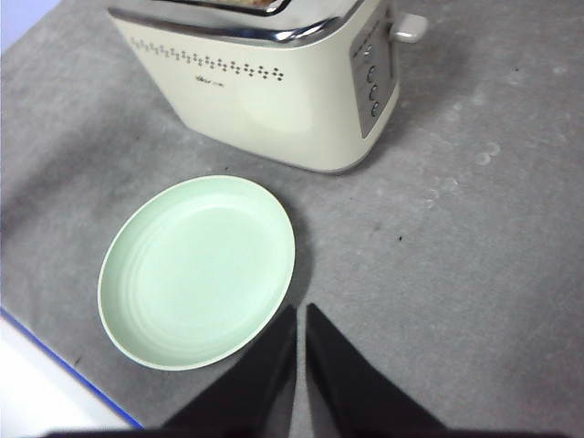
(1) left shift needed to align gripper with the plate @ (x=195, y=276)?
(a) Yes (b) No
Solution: (a)
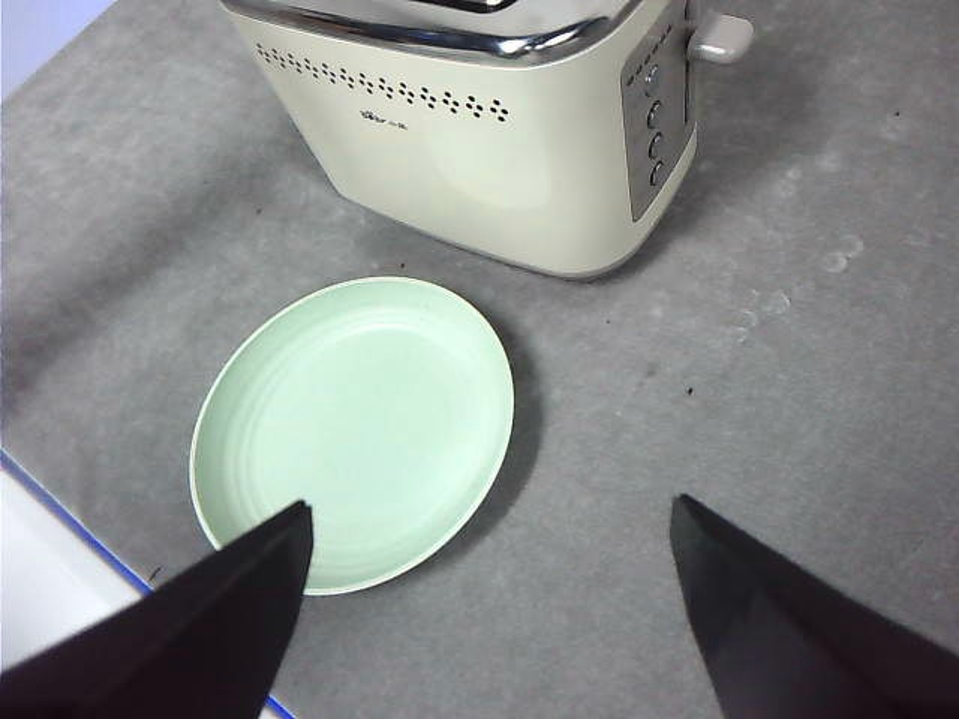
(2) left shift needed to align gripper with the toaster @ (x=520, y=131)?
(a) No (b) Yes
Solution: (a)
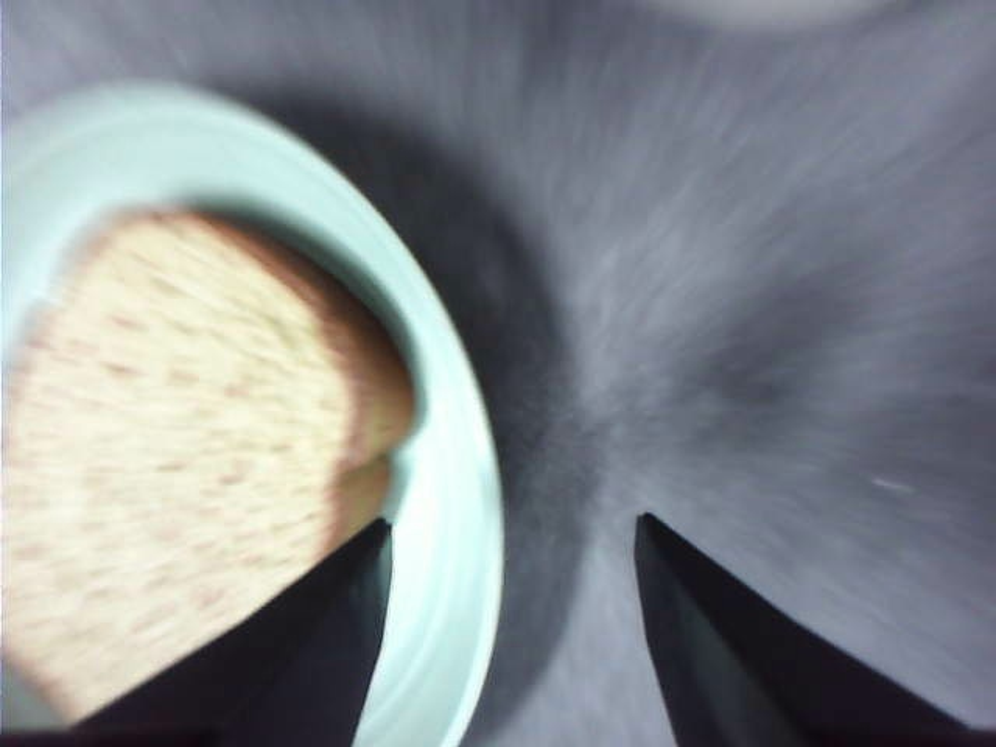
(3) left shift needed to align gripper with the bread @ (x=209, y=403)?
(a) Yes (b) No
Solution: (a)
